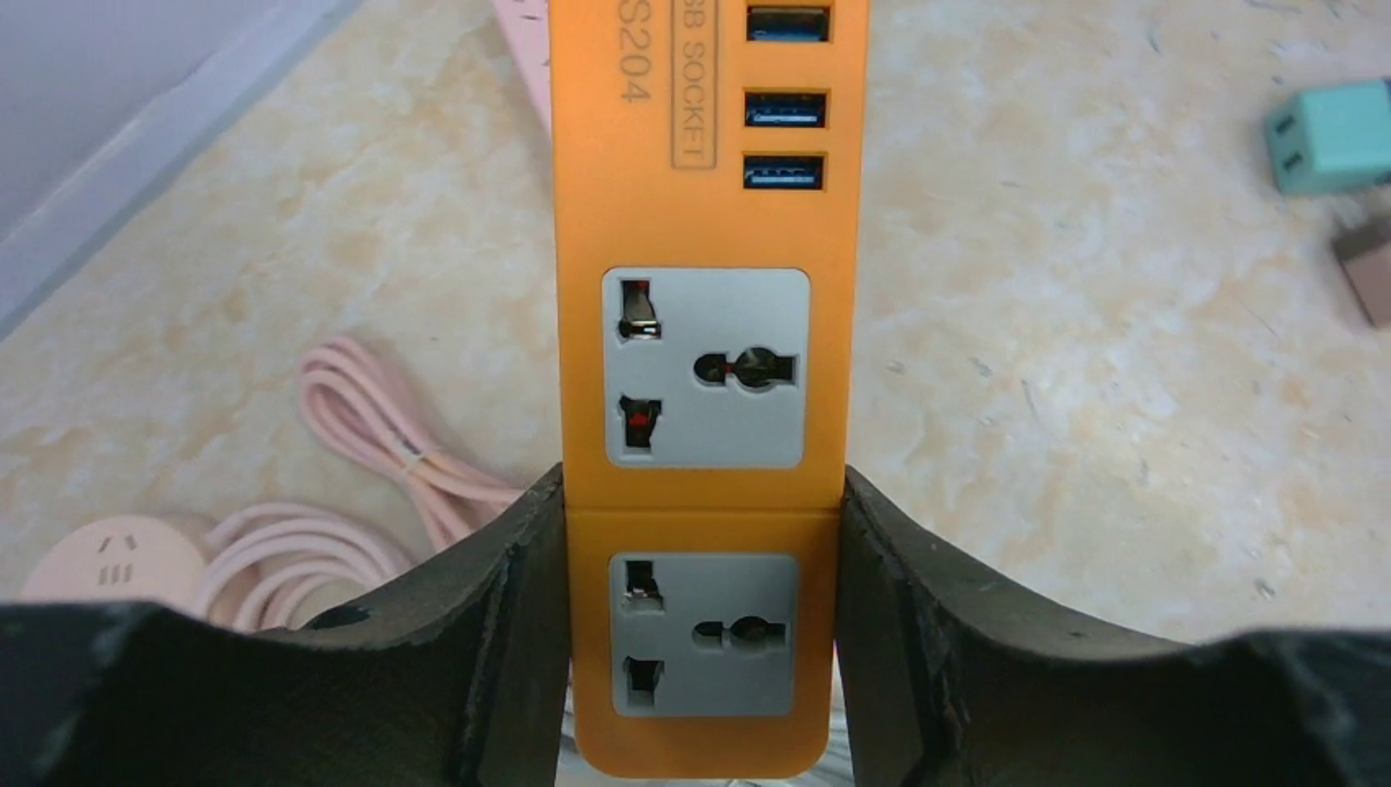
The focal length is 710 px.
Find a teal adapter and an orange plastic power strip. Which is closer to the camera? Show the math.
Teal adapter: pixel (1331, 130), depth ~ 29.6 cm
Orange plastic power strip: pixel (658, 64), depth ~ 10.6 cm
Depths: 10.6 < 29.6
Answer: orange plastic power strip
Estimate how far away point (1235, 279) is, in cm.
31.4
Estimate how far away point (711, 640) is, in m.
0.130
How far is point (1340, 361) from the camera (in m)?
0.303
